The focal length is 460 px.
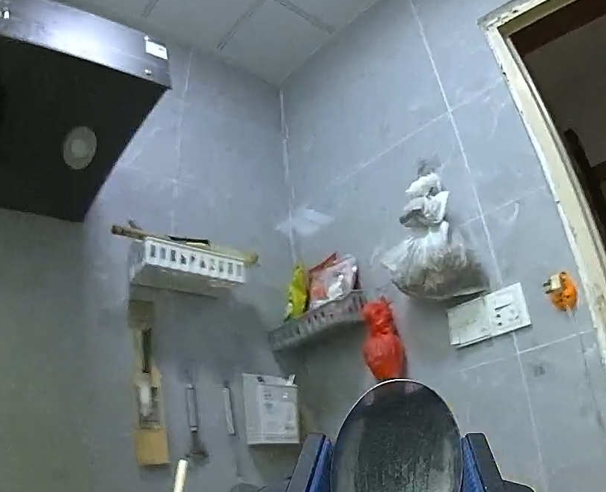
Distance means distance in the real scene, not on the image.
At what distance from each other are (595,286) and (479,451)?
76.1 centimetres

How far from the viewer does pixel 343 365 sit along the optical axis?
3.602 feet

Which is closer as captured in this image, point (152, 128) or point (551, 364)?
point (551, 364)

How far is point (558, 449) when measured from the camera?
0.657 metres

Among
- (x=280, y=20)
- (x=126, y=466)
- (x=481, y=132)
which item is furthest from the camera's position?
(x=280, y=20)

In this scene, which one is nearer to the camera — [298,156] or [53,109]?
[53,109]

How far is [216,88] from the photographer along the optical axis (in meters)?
1.445

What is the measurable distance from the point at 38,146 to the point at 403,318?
2.725 ft

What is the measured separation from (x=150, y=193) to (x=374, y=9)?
2.989 ft

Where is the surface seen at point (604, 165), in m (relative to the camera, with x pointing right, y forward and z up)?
(1.372, 1.806, 0.438)

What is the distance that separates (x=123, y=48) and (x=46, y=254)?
0.458 meters

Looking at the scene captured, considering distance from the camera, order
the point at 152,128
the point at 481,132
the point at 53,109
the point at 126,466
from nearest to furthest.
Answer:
the point at 53,109, the point at 126,466, the point at 481,132, the point at 152,128

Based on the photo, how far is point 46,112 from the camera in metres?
0.647

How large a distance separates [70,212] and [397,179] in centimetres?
76.4

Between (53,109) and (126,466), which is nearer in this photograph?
(53,109)

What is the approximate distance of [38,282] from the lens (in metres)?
0.838

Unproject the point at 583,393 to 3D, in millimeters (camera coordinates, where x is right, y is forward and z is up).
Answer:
(479, 655, -244)

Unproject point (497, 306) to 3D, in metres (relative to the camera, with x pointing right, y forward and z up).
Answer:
(0.371, 0.819, -0.110)

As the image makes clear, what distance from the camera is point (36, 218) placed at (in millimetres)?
887

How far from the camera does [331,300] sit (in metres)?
1.022

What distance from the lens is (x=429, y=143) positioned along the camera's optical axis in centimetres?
105.6

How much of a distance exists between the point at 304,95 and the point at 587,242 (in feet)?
3.561

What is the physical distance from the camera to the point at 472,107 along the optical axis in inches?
38.96
